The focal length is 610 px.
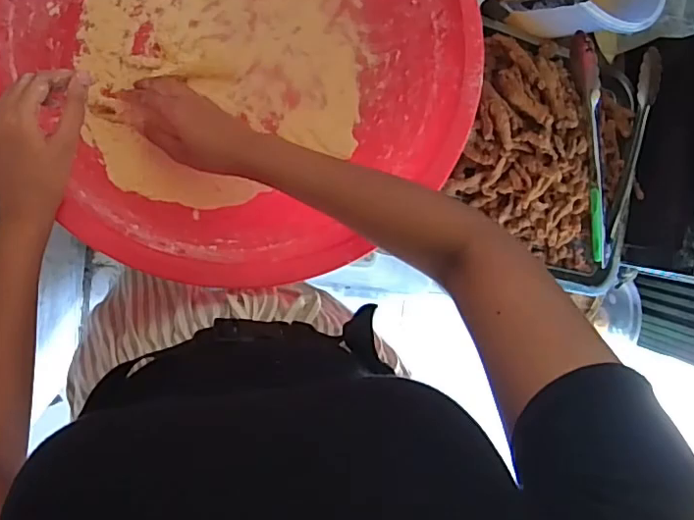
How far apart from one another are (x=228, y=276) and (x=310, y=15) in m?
0.33

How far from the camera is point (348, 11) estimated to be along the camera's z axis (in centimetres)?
63.5

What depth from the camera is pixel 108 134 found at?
0.56 meters

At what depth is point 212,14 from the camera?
1.943 feet

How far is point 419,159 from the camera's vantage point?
0.54 metres

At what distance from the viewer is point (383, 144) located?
597 mm

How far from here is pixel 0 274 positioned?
1.251 feet

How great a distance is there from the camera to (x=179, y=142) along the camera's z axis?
0.52 meters

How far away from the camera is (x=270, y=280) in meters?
0.48

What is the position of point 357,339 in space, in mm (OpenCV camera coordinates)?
(9, 56, 426)

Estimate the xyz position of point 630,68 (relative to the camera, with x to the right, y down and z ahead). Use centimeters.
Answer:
(41.6, -24.8, 75.1)

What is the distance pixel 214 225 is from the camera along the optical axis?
0.56 m

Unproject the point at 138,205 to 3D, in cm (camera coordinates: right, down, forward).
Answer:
(-19.3, -5.1, 53.7)

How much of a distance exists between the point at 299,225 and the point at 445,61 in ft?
0.68
